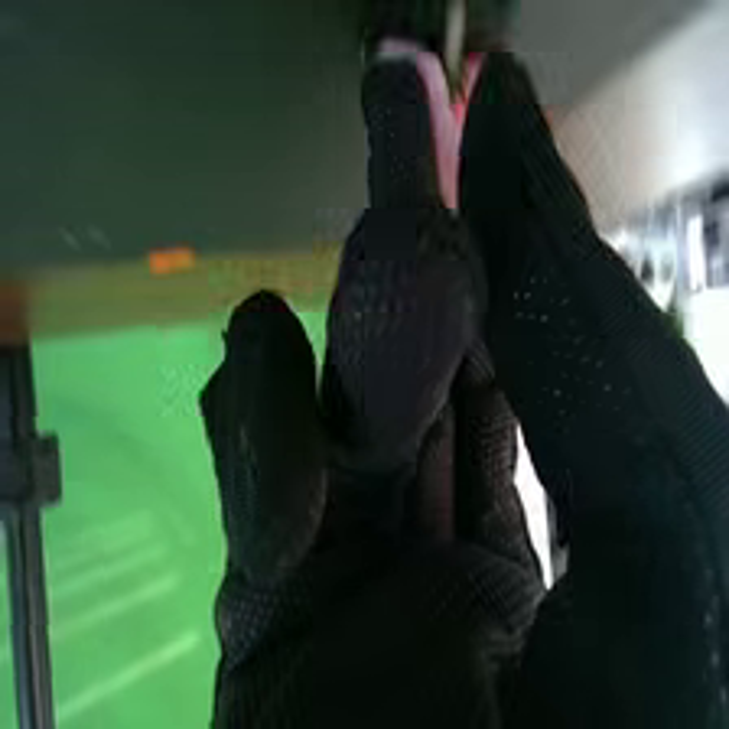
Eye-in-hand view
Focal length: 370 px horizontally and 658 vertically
Input: what is distance between the point at (112, 265) and the point at (118, 701)
In cm, please. Answer in JSON.
Output: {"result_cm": 110.6}
Input: Camera distance of the point at (96, 675) in cm? Answer in JSON.
Output: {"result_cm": 96.0}
Input: Measure the straight-line distance from the point at (47, 239) to the point at (96, 675). In cm, please. Answer in JSON.
Output: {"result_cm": 110.6}
Input: Which is closer to where the photo was taken from, the point at (37, 265) or the point at (96, 421)? Answer in JSON.
Output: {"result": "point at (37, 265)"}
Input: Please tell me the depth of the point at (66, 636) as seen from the camera. In cm, please. Answer in JSON.
Output: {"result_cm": 92.9}
Input: For this image, determine the depth of the point at (112, 265). In cm, please. Answer in JSON.
Output: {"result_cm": 19.2}
